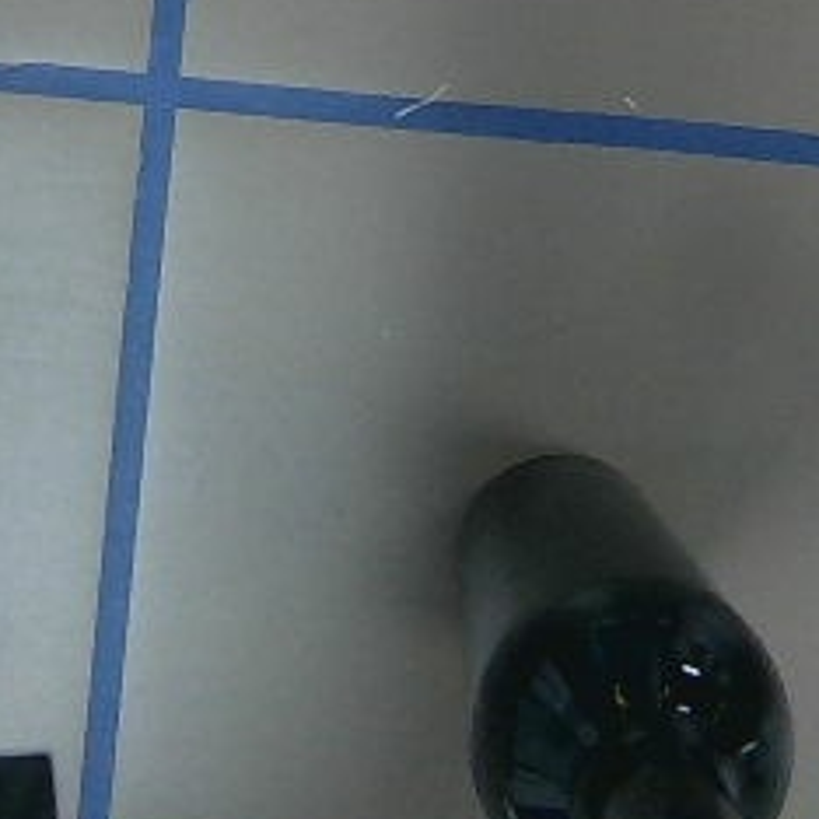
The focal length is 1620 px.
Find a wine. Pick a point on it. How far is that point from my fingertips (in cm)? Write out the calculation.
Where the fingertips would meet: pixel (540, 786), depth: about 16.0 cm
Wine: pixel (635, 740), depth: about 33.0 cm
Forward = object depth - fingertip depth = 33.0 - 16.0 = 17.0 cm
Right of the fingertips: about 3.2 cm
Down from the fingertips: about 5.2 cm
Distance = sqrt(forward^2 + right^2 + down^2) = sqrt(17.0^2 + 3.2^2 + 5.2^2) = 18.1 cm
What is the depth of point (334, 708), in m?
0.509
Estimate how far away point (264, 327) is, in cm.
50.2
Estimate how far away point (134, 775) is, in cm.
50.9
